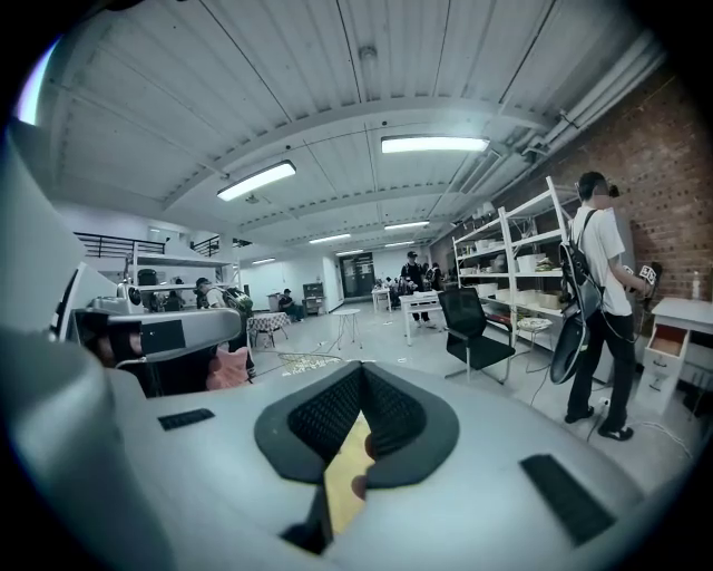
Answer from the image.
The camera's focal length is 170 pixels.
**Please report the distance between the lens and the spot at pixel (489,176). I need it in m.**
approx. 2.05m

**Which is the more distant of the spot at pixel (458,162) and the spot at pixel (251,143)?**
the spot at pixel (458,162)

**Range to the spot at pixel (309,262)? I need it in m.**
approx. 5.02m

